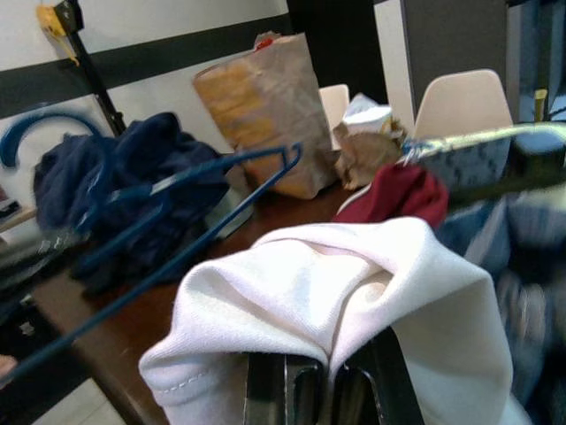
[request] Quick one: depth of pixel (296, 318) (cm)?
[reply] Approx. 6.9 cm
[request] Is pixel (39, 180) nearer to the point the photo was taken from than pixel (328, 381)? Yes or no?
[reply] No
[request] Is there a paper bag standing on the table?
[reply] Yes, there is.
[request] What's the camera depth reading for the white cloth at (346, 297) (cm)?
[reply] Approx. 7.5 cm
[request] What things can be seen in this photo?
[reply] There is a gripper holding a piece of cloth, a hanger, a paper bag, some other bunched-up fabric, a table and chairs.
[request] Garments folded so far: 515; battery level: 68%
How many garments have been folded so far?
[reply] So far, 515 garments have been folded.
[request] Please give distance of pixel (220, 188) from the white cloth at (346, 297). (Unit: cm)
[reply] Approx. 58.8 cm
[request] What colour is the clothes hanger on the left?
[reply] The clothes hanger is blue.
